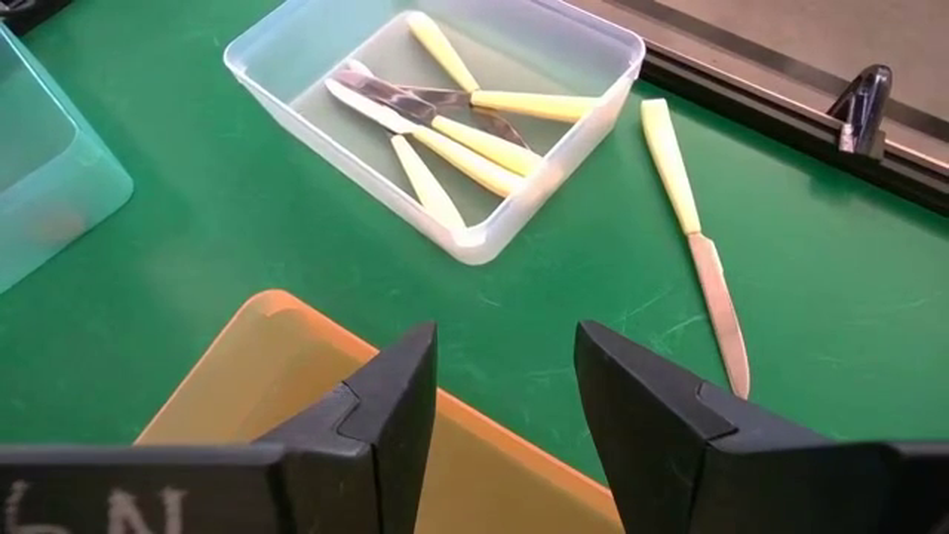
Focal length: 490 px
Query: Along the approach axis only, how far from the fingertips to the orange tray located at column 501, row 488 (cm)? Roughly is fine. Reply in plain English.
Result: The fingertips would come level with the orange tray after a forward move of 11 cm.
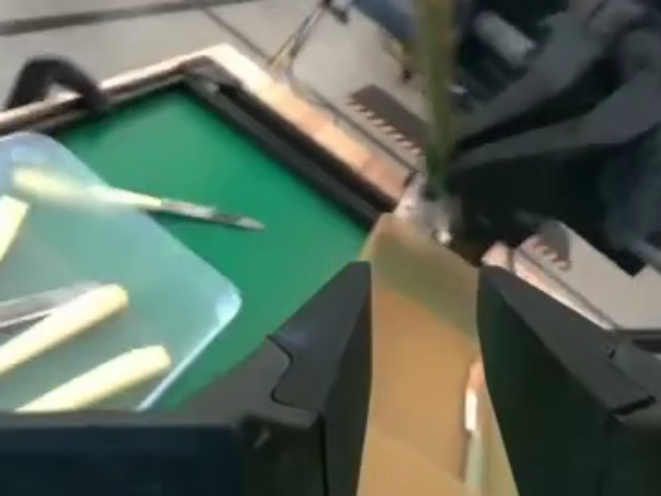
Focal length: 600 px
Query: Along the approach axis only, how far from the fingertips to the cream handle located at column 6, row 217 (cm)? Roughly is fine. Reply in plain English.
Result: The fingertips would come level with the cream handle located at column 6, row 217 after a forward move of 26 cm.
